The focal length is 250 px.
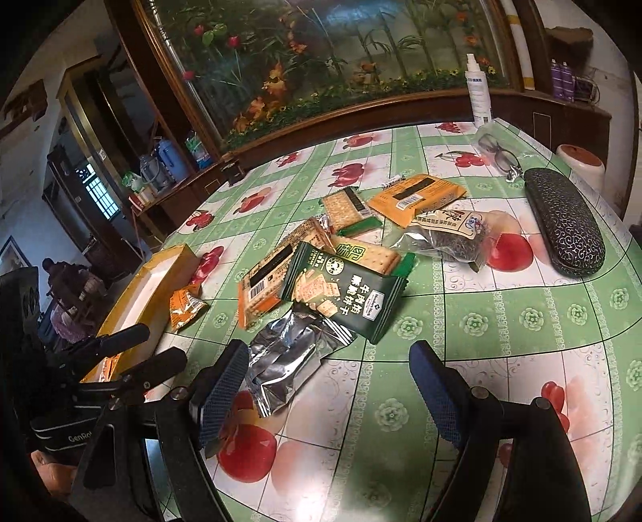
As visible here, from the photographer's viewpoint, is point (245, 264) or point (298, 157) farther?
point (298, 157)

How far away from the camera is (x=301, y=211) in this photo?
36.3 cm

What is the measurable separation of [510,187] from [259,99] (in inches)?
52.72

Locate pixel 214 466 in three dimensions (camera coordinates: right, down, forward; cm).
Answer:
(-9.3, 15.6, 14.2)

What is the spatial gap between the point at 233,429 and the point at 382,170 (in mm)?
400

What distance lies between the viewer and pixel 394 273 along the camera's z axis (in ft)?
0.666

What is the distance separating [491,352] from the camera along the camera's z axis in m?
0.138

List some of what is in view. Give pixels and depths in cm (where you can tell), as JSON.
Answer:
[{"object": "long orange cracker pack", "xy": [260, 281], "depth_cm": 23.8}, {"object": "black glasses case", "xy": [561, 224]}, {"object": "silver foil pack", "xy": [292, 357], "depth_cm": 17.2}, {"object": "spray bottle", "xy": [479, 92], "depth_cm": 32.1}, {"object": "green cracker pack", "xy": [341, 293], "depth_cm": 18.5}]

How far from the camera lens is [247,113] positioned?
1.148 meters

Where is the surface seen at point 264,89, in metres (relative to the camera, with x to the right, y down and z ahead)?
(-0.339, -1.006, 1.019)

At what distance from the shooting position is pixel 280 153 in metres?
1.262

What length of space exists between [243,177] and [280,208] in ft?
1.156

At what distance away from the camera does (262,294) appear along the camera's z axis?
0.225 meters

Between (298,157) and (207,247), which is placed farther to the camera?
(298,157)

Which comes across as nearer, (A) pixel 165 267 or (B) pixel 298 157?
(A) pixel 165 267

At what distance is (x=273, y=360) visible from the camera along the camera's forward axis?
175 millimetres

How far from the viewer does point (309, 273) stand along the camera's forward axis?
19.9cm

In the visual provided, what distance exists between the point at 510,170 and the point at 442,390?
326 mm
